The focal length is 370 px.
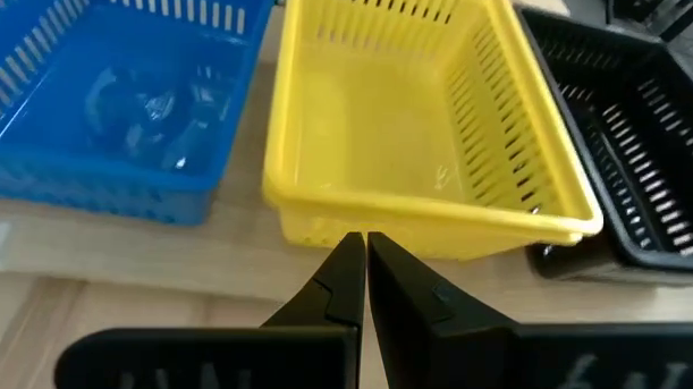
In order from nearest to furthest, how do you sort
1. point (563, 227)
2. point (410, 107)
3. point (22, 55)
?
point (563, 227), point (22, 55), point (410, 107)

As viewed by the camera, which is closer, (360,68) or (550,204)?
(550,204)

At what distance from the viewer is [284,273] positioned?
156 mm

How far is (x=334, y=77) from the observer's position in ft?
0.709

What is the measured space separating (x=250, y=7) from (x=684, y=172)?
0.844 ft

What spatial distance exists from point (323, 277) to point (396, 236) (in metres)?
0.069

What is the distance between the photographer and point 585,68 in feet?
0.797

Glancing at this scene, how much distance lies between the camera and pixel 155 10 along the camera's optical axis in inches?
8.06

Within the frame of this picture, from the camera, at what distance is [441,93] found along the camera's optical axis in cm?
23.3

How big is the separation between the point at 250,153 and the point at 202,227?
0.045 metres

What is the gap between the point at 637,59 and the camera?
0.237 m

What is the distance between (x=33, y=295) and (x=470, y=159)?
21.9cm

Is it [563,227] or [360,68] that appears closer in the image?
[563,227]

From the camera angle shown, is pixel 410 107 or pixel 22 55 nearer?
pixel 22 55

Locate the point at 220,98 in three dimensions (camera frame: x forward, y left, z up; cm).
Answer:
(19.8, 6.8, 5.2)

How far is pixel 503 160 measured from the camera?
0.176 m

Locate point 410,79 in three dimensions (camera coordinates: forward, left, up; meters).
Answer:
(0.235, -0.040, 0.072)

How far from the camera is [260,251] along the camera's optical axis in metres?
0.158

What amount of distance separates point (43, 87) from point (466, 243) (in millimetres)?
207

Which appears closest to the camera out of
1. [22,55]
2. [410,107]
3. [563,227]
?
[563,227]

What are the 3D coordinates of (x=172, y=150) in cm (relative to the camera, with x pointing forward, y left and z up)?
(17.6, 8.3, 2.1)

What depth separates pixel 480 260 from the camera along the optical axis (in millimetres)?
183

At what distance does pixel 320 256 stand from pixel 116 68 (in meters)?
0.146
